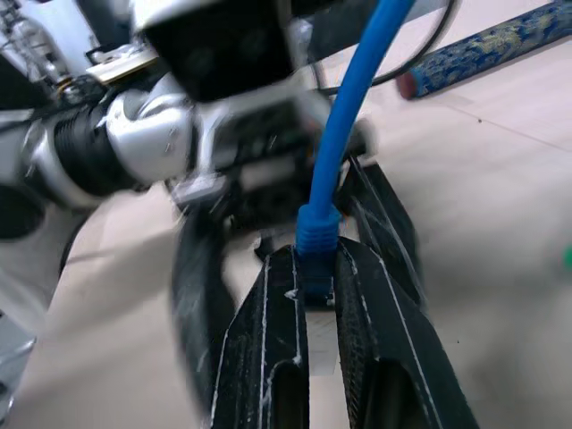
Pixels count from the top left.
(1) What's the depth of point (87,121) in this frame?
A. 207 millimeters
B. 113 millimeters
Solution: A. 207 millimeters
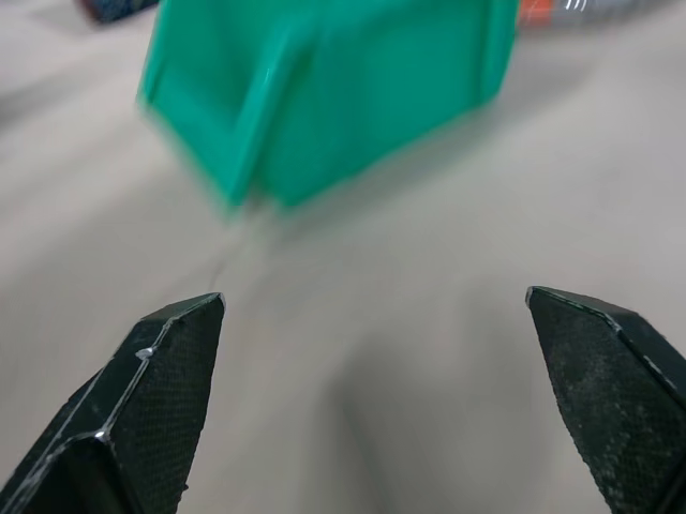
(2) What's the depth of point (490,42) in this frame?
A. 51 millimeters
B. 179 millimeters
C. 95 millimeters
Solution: B. 179 millimeters
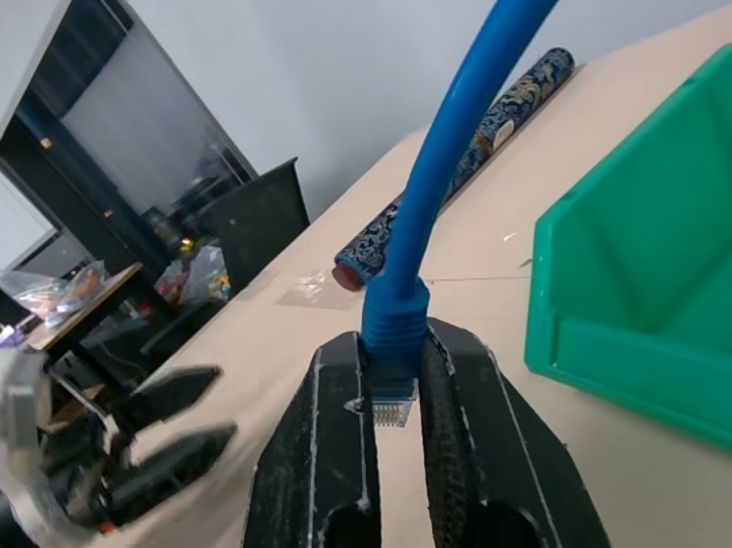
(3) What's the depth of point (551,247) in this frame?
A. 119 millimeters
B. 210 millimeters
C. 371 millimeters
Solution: B. 210 millimeters
